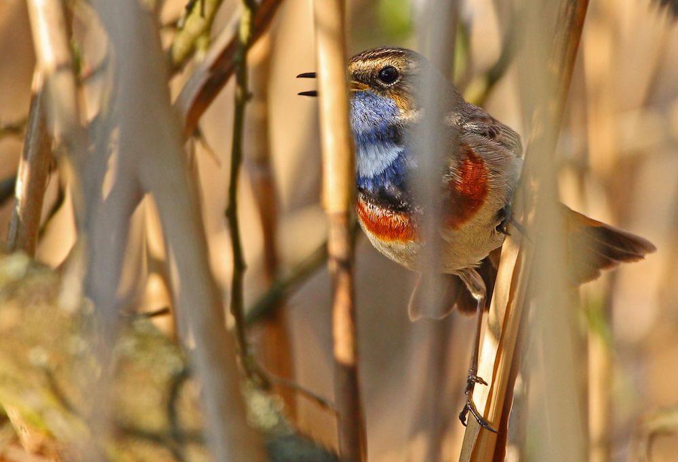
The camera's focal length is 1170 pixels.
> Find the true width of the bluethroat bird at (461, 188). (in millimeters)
Approx. 51 mm.
